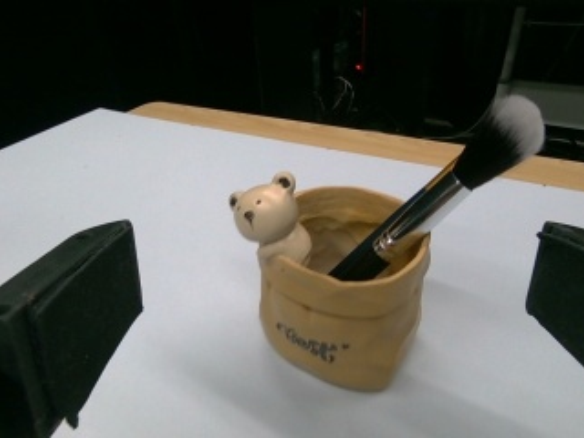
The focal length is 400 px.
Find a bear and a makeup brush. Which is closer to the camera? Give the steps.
Bear: pixel (263, 205), depth ≈ 16.0 cm
Makeup brush: pixel (508, 139), depth ≈ 13.8 cm
Comparison: 13.8 < 16.0
Closer to the camera: makeup brush
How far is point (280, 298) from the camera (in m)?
0.179
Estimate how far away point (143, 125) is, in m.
0.534
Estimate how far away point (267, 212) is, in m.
0.160
